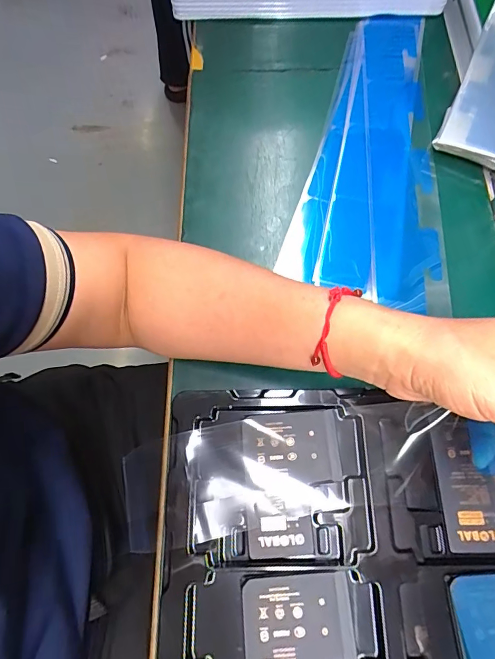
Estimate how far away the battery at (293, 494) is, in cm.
28.2
